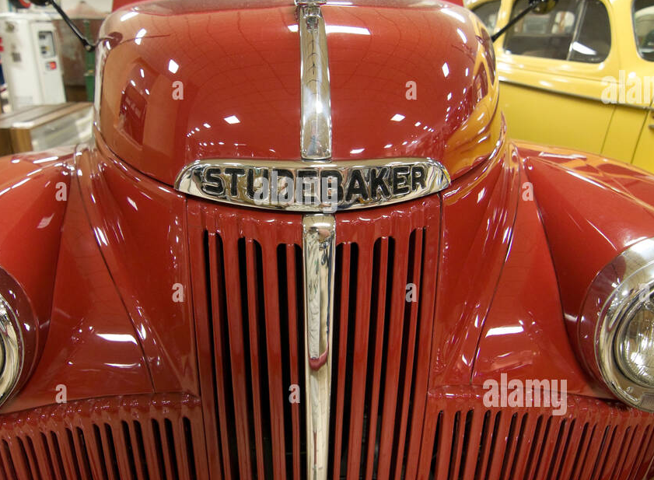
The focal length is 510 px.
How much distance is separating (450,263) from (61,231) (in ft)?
2.77

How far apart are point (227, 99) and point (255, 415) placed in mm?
606

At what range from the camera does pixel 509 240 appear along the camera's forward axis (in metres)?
1.18

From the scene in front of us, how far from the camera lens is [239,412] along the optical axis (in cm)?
99

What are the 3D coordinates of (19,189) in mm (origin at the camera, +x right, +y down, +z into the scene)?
(-706, -116, 1131)

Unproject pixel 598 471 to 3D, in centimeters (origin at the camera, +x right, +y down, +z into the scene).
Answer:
(57, 48, 112)

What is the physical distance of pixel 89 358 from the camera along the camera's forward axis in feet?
3.21

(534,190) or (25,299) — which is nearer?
(25,299)

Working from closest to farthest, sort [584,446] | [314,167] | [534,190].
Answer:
[314,167] → [584,446] → [534,190]

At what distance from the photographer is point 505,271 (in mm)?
1143

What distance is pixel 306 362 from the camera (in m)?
0.95

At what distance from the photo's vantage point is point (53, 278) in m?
1.02

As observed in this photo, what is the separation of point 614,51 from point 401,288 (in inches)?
105

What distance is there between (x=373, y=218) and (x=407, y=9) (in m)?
0.61

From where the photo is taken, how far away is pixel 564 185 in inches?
51.0

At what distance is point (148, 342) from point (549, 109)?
3052 mm

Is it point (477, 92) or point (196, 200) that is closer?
point (196, 200)

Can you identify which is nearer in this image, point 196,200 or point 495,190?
point 196,200

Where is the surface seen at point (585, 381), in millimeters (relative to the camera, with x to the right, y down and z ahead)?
(521, 286, 1079)

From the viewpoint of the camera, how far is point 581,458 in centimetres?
111

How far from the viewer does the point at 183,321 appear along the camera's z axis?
3.26 ft

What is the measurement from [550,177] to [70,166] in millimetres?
1243

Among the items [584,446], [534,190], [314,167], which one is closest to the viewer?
[314,167]
